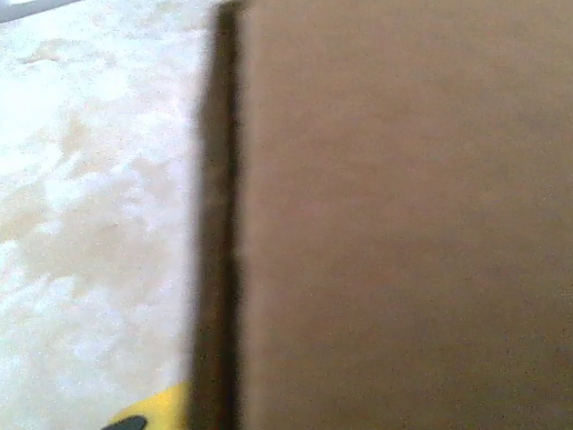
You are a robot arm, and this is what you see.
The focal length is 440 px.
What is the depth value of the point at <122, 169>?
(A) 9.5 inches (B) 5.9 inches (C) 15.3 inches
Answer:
(A) 9.5 inches
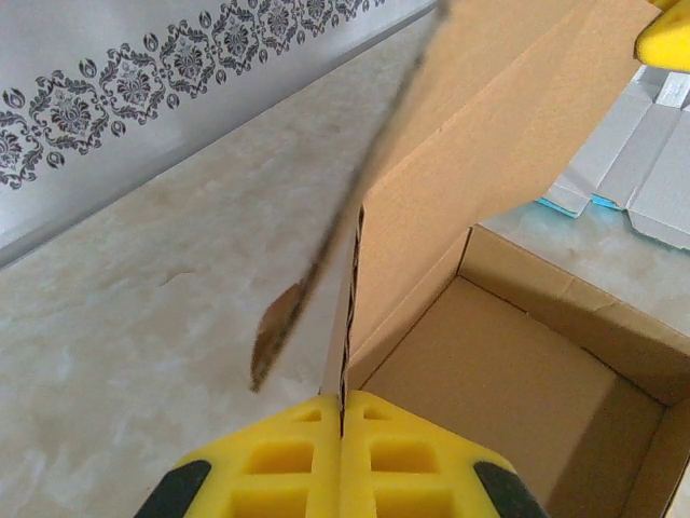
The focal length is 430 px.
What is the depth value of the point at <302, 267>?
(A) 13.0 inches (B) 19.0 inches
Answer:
(A) 13.0 inches
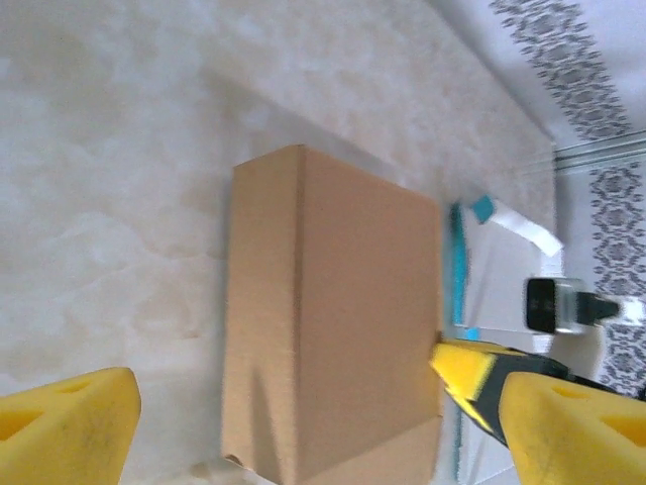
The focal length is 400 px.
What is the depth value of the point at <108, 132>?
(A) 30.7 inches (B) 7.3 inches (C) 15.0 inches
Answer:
(B) 7.3 inches
